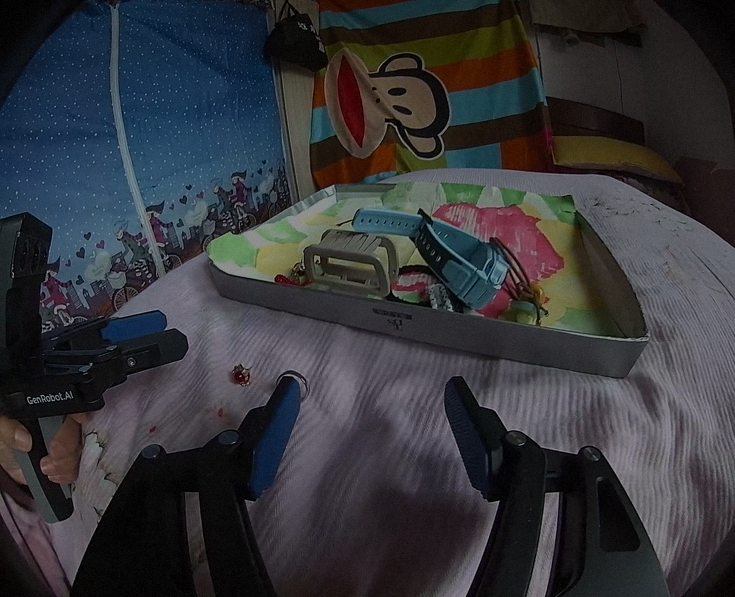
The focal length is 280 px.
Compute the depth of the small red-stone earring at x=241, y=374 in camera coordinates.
16.3 cm
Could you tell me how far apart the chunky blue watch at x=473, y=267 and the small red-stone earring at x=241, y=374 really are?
15.9 cm
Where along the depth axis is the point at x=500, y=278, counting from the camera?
16.0 cm
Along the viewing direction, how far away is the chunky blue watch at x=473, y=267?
16.2 cm
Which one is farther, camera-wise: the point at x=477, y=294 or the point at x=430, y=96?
The point at x=430, y=96
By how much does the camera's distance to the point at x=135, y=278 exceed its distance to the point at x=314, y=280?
41.1 cm
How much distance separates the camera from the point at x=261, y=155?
96.0 cm
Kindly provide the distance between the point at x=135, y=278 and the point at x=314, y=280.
76.6 cm
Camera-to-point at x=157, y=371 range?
15.7 cm
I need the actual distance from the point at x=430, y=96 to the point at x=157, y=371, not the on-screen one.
161.3 cm
